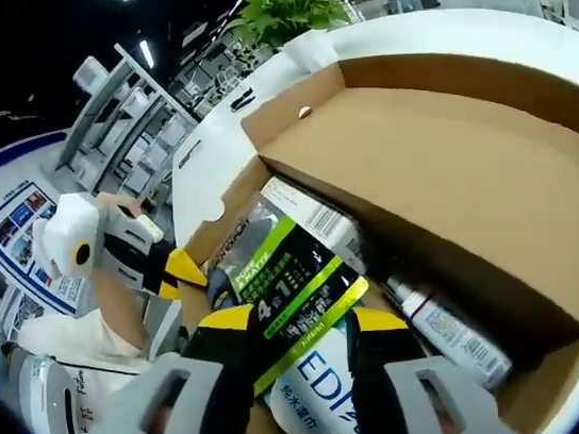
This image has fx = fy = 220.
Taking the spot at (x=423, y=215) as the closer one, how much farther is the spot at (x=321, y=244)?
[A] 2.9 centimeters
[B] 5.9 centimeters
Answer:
B
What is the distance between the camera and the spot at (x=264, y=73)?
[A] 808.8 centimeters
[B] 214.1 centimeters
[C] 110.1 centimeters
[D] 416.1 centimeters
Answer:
C
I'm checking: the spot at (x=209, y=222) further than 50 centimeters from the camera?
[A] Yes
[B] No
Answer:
B
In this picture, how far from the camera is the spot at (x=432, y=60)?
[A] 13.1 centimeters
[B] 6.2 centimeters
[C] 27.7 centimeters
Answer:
A
